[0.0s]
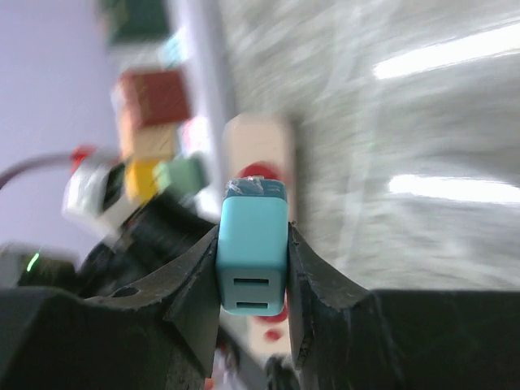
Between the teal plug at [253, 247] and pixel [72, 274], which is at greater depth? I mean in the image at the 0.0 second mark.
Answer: pixel [72, 274]
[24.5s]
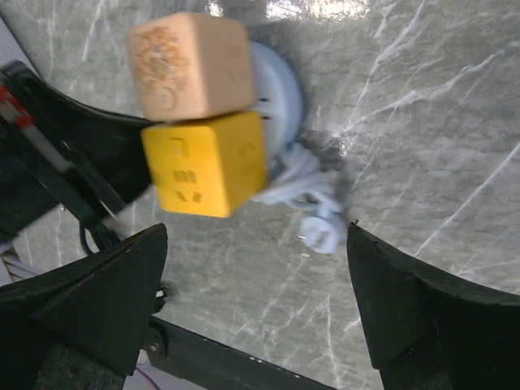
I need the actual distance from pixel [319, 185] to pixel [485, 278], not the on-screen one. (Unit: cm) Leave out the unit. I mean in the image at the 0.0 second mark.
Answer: 12.1
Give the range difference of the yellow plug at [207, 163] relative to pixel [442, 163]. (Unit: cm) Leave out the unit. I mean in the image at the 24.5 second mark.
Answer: -3.5
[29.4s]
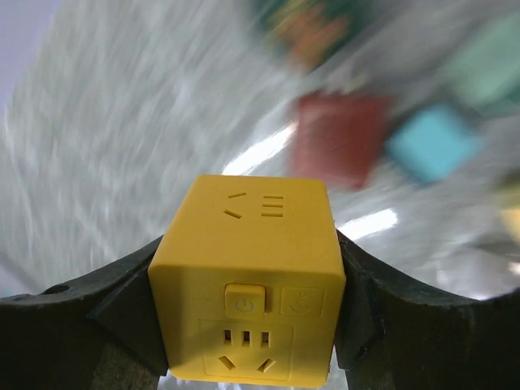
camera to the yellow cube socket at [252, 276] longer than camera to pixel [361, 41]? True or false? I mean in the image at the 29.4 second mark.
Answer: False
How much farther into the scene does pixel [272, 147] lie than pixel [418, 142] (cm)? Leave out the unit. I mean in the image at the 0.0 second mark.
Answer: 6.8
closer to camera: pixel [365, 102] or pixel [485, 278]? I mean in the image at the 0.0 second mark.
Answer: pixel [485, 278]
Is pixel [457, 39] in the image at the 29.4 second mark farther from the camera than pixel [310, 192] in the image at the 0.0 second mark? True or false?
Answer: False
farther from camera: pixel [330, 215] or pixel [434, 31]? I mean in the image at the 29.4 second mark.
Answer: pixel [434, 31]
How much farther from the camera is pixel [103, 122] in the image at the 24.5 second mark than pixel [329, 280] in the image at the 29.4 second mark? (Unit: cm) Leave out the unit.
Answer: 11.0
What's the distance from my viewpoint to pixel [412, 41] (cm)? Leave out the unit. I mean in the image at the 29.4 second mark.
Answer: 21.2
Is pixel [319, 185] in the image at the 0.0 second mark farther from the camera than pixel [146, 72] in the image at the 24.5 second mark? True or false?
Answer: True
